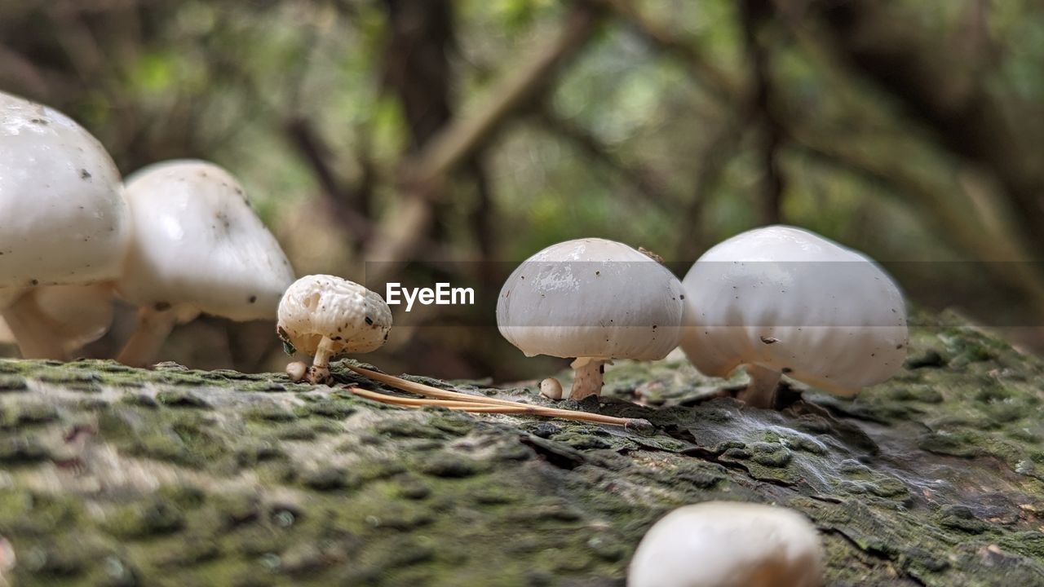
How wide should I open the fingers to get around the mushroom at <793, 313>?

Looks like 4 centimeters.

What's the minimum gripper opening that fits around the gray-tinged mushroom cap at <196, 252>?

I'd estimate 3 centimeters.

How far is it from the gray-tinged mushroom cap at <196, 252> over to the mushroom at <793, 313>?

Roughly 11 centimeters.

